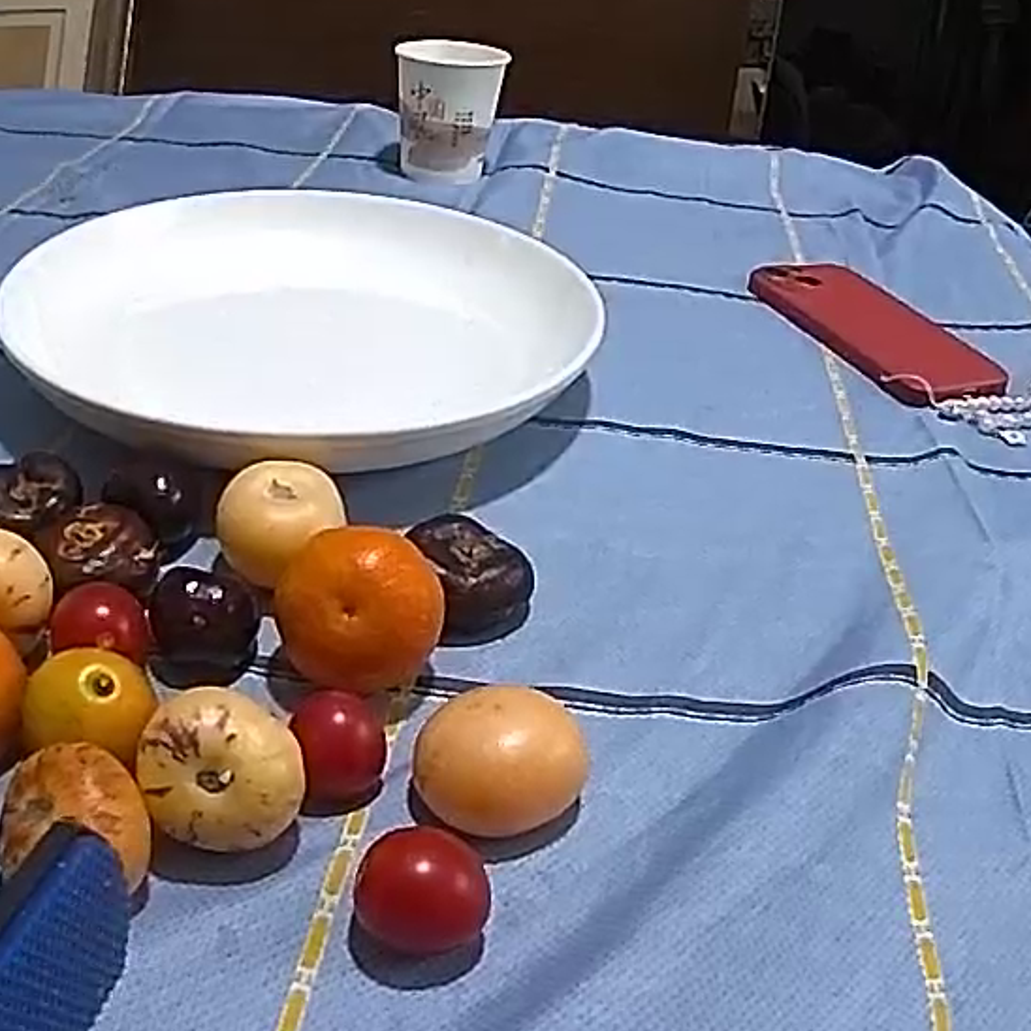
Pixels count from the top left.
To put the red tomato at pixel (x=422, y=887) where the white plate at pixel (x=202, y=328) is, should it go right or left in the photo?
left
Is the width of the red tomato at pixel (x=422, y=887) greater than 1.8 centimetres? Answer yes or no.
yes
From the camera's view, to reach the white plate at pixel (x=202, y=328), which way must the paper cup at pixel (x=443, y=81) travel horizontally?
left
Up or down in the image: which way must the white plate at pixel (x=202, y=328) move to reach the paper cup at pixel (x=443, y=81)?
up
For the white plate at pixel (x=202, y=328) to reach the red tomato at pixel (x=422, y=887), which vertical direction in the image does it need to move?
down
If the robot picked up the paper cup at pixel (x=443, y=81) and set it down at the red tomato at pixel (x=422, y=887), would the object move farther from the camera or closer to the camera?
closer
Tell me: is the white plate at pixel (x=202, y=328) closer to or farther from the camera than the red tomato at pixel (x=422, y=887)?
farther
